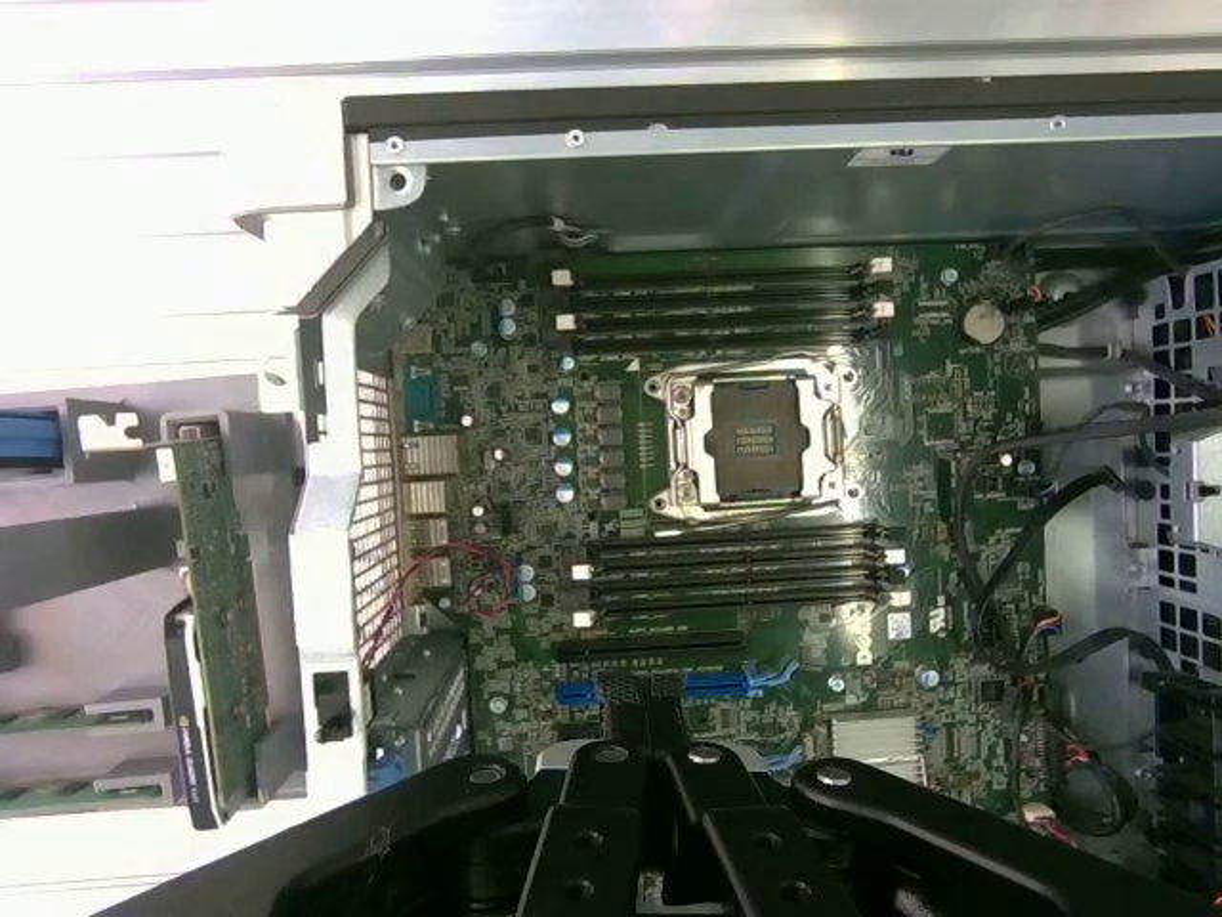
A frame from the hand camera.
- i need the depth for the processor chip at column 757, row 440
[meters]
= 0.359
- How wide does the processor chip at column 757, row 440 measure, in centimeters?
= 5.0
